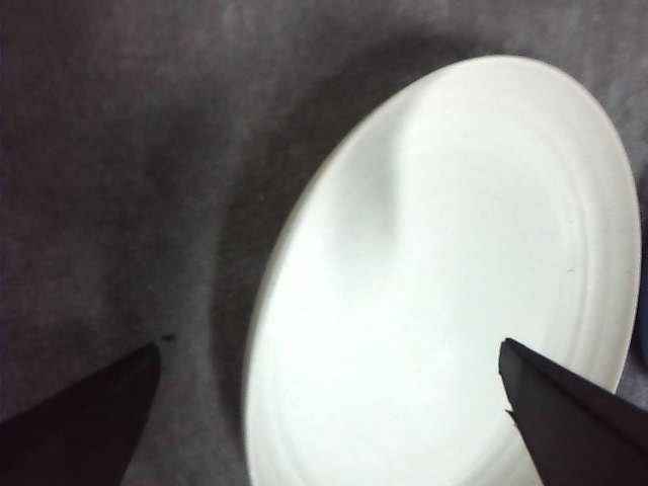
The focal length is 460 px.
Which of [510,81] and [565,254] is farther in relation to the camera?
[565,254]

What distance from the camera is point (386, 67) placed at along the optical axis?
6.18 inches

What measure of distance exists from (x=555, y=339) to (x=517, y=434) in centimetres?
5.1

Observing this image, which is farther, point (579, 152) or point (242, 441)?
point (579, 152)

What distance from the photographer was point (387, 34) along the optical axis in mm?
155

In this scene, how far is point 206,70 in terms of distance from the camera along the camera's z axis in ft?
0.411

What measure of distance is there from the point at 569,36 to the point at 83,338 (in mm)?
226

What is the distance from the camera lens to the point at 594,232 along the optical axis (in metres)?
0.224

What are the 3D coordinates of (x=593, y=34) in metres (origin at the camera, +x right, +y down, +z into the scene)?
(0.124, -0.099, 0.218)

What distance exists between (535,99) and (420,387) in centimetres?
12.2

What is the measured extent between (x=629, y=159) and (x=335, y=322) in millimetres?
200

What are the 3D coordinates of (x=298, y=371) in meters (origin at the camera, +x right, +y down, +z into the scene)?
(-0.011, 0.042, 0.152)

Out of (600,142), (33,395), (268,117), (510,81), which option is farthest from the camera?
(600,142)

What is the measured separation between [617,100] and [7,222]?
266 millimetres

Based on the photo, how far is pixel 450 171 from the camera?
7.12 inches

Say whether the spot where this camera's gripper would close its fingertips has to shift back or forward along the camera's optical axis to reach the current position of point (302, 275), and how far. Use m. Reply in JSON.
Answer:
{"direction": "forward", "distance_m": 0.024}

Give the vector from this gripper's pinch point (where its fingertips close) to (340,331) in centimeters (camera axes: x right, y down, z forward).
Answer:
(0.2, 0.1, 3.7)

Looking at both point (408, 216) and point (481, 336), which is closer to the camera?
point (408, 216)

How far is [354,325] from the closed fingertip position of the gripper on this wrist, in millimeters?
41

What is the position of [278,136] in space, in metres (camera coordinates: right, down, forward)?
(-0.016, -0.032, 0.139)

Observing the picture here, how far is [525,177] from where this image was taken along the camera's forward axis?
0.205 m

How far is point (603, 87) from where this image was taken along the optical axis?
22.9 centimetres

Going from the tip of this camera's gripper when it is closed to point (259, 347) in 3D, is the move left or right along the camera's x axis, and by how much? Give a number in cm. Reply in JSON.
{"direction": "left", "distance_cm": 2.0}

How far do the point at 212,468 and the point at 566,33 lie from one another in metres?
0.226

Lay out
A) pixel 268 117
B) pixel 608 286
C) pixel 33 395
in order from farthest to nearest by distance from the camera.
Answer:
pixel 608 286 > pixel 268 117 > pixel 33 395

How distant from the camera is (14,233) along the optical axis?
10.7 cm

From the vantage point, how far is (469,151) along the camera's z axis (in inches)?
7.27
